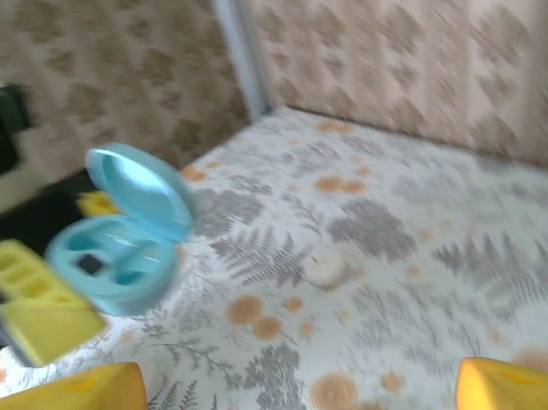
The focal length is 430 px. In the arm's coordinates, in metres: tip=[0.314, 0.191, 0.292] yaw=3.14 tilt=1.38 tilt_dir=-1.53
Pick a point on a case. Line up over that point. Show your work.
Case: at (121, 246)
Where the gripper would land: below the image
Offset right in the image ≈ -0.081 m
Offset up in the image ≈ 0.088 m
Image right, in the arm's axes = (cos(yaw), sin(yaw)) = (cos(3.14), sin(3.14)) = (-1.000, 0.002)
Image up, in the arm's axes = (-sin(yaw), cos(yaw)) = (-0.002, -1.000)
Move = offset right × image right + offset up × image up = -0.081 × (-1.000, 0.002) + 0.088 × (-0.002, -1.000) = (0.081, -0.088) m
Goal = tip + move = (0.314, 0.191) + (0.081, -0.088) = (0.395, 0.103) m
Length of the move = √(0.081² + (-0.088)²) = 0.120 m
Already lined up (within 0.02 m)? 0.120 ≥ 0.02, so no
